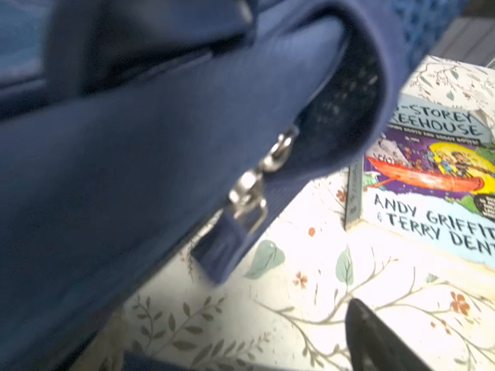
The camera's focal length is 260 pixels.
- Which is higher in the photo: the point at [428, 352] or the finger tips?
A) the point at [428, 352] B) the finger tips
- B
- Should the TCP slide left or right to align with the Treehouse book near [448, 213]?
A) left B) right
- B
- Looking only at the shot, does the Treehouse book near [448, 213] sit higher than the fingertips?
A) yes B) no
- A
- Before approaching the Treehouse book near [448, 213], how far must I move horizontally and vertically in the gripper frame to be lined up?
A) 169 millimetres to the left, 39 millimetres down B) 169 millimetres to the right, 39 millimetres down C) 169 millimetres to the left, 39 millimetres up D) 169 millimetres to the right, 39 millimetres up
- B
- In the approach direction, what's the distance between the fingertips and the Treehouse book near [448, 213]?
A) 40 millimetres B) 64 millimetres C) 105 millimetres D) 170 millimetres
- C
